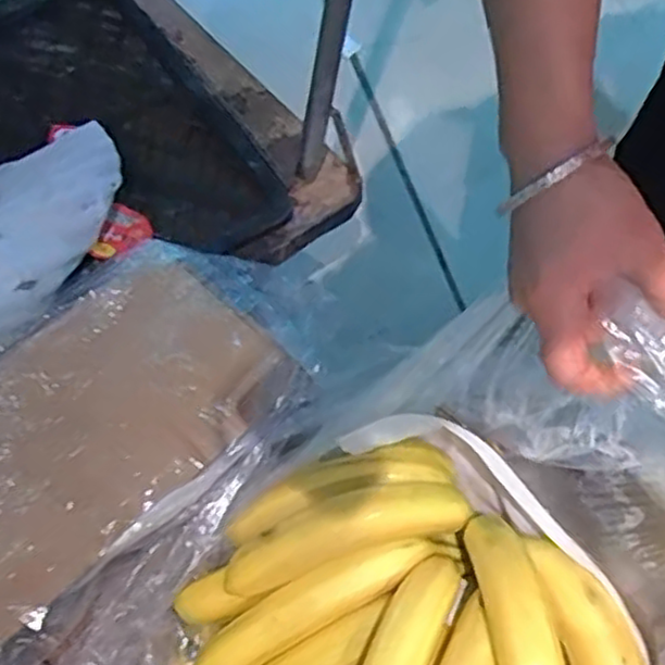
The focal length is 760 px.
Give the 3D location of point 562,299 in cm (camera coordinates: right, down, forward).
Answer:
(10.8, -1.5, 36.5)

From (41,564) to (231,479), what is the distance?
15.2 centimetres

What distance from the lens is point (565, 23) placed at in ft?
1.195

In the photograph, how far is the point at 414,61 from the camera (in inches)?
53.11

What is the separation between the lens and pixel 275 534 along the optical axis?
510mm

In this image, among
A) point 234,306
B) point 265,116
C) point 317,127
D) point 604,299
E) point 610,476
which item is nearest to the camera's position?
point 604,299

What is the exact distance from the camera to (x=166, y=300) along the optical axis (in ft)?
2.147

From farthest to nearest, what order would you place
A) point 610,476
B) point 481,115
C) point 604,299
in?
point 481,115 > point 610,476 > point 604,299

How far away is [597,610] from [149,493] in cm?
31.3

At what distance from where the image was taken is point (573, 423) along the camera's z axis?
451 mm

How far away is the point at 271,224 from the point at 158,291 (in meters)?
0.223

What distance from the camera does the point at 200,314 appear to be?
63.7cm

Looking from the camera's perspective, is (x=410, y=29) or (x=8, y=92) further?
(x=410, y=29)

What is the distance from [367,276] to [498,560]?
662 mm

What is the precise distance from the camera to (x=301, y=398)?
59.3cm

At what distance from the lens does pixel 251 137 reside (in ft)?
3.059

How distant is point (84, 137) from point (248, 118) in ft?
0.681

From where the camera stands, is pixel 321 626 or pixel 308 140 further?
pixel 308 140

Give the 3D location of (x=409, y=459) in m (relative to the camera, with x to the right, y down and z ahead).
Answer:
(0.055, 0.091, 0.541)

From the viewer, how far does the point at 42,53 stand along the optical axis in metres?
0.999

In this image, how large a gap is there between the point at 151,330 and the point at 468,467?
0.282m

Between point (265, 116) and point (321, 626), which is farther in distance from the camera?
point (265, 116)

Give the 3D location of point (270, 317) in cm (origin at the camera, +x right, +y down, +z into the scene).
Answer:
(-5.3, -1.2, 64.3)
